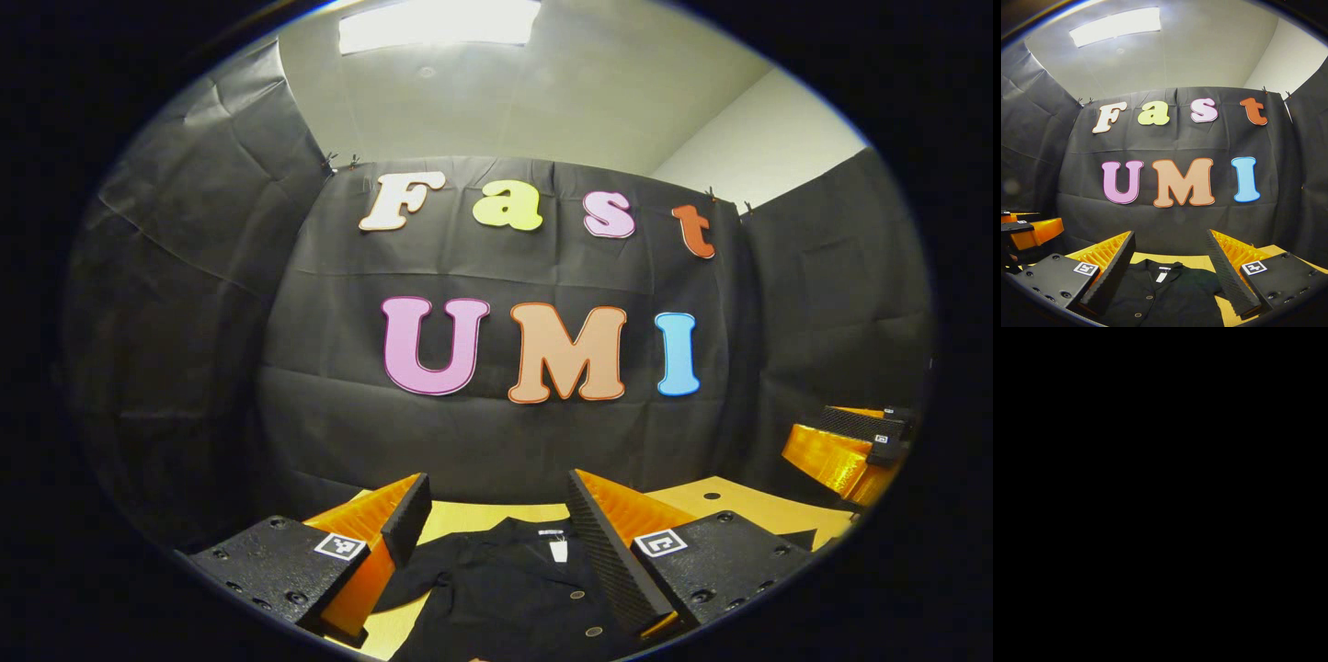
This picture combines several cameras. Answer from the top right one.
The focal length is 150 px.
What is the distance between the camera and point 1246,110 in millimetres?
935

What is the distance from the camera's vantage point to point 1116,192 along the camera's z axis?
2.914 ft

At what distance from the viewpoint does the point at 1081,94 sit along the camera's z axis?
6.870ft

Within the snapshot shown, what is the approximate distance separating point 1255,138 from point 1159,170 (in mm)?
677

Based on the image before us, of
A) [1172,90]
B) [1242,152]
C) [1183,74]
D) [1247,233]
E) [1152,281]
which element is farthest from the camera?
[1183,74]

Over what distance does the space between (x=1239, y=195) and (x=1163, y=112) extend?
816 mm

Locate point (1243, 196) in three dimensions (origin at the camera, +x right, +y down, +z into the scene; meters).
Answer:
(0.459, 0.207, 0.753)

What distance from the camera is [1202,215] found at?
0.762 m

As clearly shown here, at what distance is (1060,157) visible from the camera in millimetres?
1017

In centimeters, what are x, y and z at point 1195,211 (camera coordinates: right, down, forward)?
(17.1, 29.5, 77.8)

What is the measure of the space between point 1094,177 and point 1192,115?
32.81 inches

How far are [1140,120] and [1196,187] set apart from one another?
661 mm

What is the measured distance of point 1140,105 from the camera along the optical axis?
1098mm

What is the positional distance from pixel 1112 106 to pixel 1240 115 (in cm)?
101.6

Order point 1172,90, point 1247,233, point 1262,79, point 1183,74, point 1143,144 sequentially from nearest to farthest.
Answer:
point 1247,233 → point 1143,144 → point 1172,90 → point 1262,79 → point 1183,74

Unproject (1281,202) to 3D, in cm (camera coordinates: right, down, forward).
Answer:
(72.6, 25.4, 69.0)

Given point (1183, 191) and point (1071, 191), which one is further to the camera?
point (1071, 191)

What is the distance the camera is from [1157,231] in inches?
30.27

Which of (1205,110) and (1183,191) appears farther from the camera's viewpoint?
(1205,110)

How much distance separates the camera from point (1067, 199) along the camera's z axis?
3.032 feet

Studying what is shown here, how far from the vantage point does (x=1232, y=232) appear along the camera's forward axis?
2.284ft

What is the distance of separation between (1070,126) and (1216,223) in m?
1.387

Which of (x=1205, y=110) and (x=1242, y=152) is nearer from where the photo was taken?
(x=1242, y=152)
